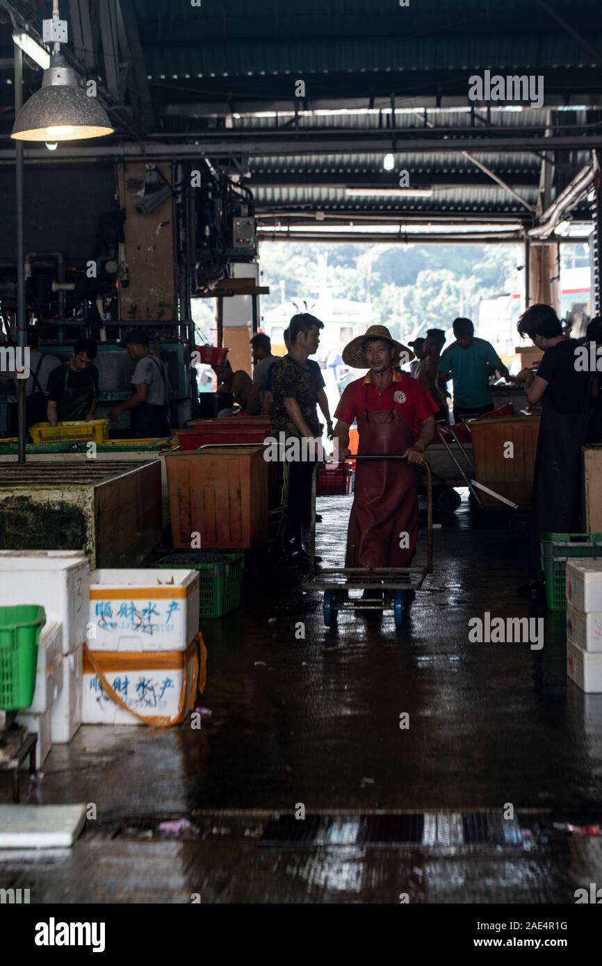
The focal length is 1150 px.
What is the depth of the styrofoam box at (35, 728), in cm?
471.5
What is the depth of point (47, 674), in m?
4.734
